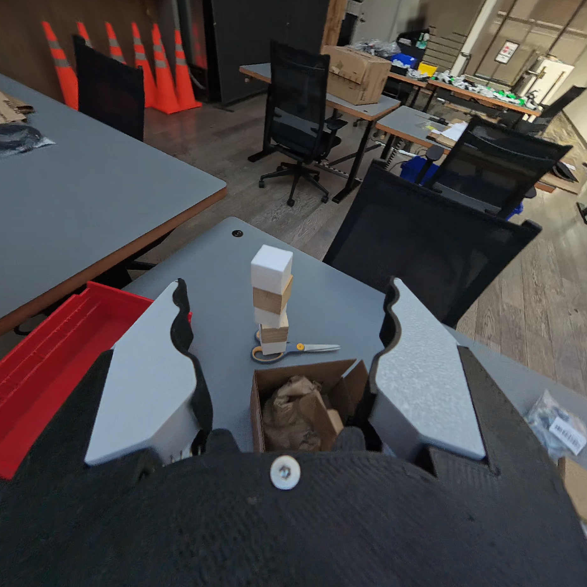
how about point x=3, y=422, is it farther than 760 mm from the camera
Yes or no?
No.
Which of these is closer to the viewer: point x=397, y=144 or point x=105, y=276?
Point x=105, y=276.
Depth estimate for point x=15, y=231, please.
523 mm.
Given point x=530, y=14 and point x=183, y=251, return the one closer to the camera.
Point x=183, y=251.
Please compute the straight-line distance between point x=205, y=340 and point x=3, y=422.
320 mm.
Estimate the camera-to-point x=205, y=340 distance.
553 mm.
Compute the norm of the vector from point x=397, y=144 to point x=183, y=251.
2407 mm.
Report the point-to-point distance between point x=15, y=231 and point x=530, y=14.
8113 mm.
